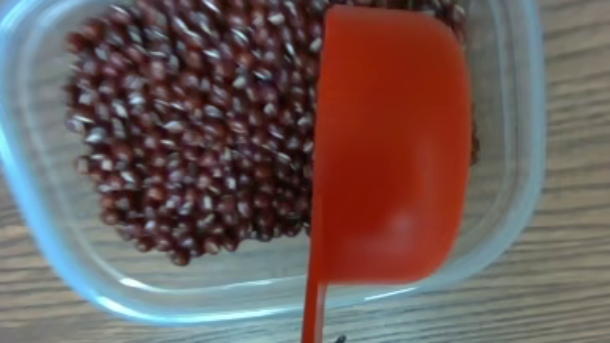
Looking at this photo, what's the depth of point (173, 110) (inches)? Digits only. 7.0
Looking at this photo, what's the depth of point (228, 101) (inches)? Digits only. 7.0
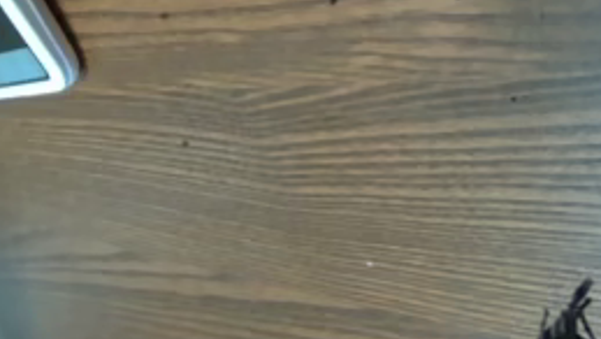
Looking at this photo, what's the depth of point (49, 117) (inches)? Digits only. 14.3
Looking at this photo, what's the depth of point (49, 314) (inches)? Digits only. 21.1
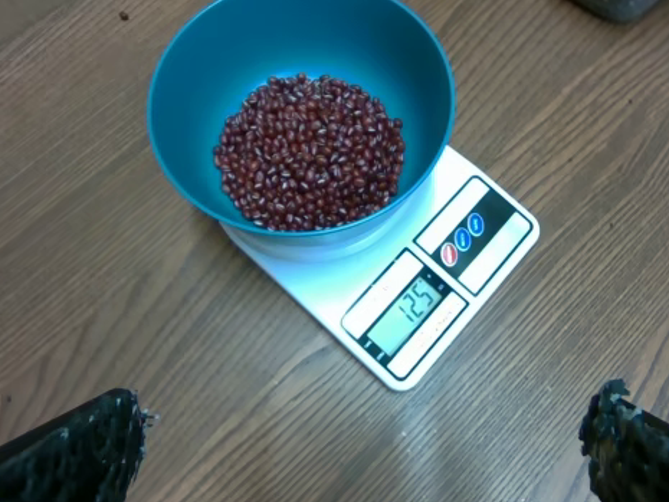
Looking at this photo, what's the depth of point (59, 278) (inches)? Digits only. 13.6
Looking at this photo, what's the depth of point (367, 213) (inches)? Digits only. 11.4
